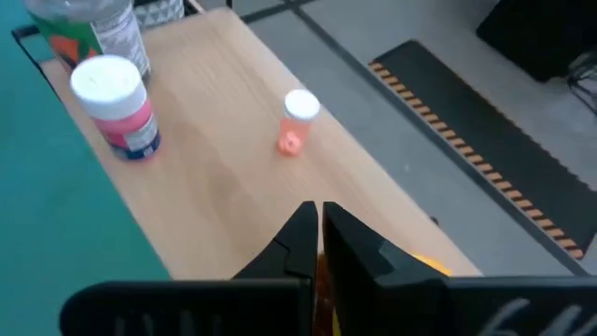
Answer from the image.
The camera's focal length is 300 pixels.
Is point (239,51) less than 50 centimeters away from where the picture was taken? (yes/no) Yes.
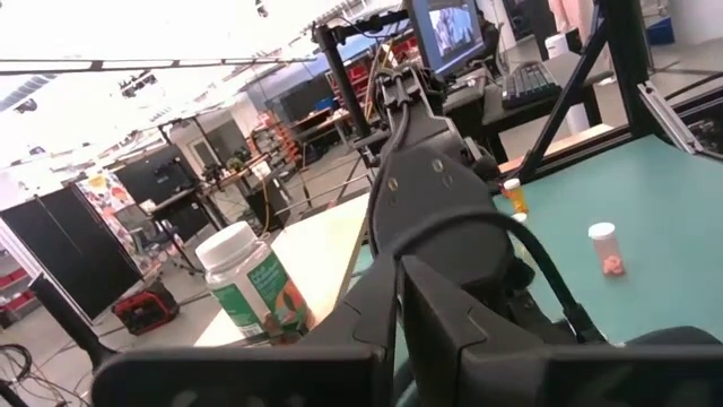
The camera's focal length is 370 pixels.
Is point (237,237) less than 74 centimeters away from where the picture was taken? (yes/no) Yes.
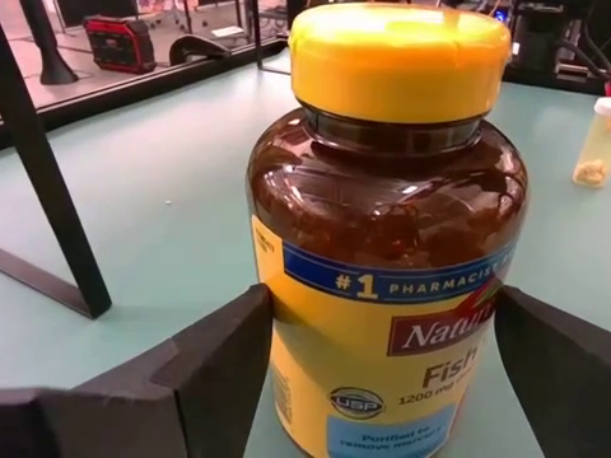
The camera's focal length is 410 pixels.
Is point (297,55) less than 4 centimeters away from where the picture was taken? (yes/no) No.
